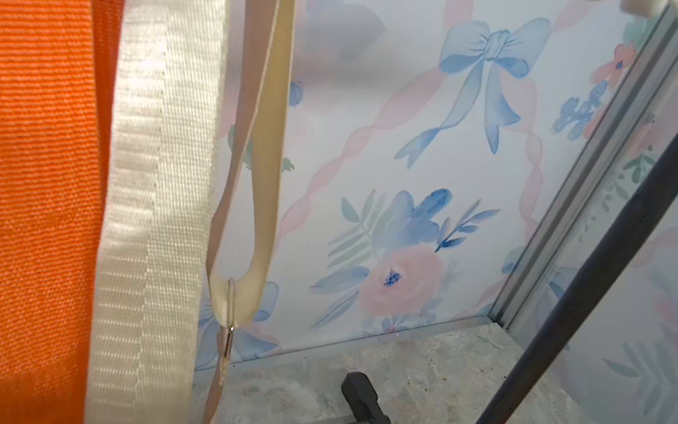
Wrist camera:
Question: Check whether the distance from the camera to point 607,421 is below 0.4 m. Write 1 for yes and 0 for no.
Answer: 0

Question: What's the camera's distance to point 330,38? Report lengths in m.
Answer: Roughly 0.43 m

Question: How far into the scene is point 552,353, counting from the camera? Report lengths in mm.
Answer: Roughly 390 mm

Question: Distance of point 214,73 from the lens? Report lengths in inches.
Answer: Roughly 4 in

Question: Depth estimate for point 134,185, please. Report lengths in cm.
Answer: Roughly 12 cm

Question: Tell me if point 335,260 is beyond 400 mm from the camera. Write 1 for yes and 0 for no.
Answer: 1

